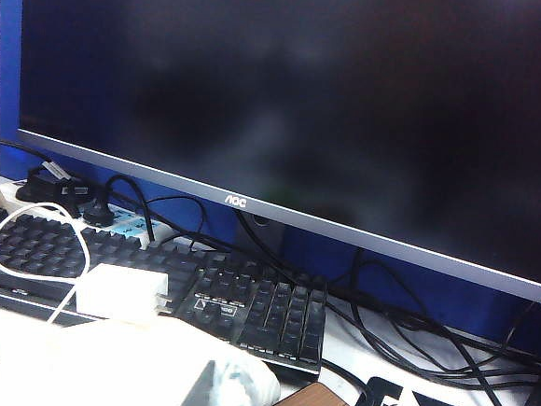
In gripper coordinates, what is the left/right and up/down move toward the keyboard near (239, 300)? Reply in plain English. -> To center the keyboard near (239, 300) on the tool axis, the gripper moves 1.8 cm to the left and 23.8 cm down.
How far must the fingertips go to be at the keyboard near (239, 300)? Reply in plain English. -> The keyboard near (239, 300) lies roughly 35.2 cm from the fingertips.
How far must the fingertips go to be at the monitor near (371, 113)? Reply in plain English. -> The monitor near (371, 113) lies roughly 31.4 cm from the fingertips.
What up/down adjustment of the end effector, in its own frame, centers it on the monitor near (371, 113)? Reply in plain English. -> The TCP, moving up or down in the gripper's frame to center on the monitor near (371, 113), needs to go 4.8 cm down.
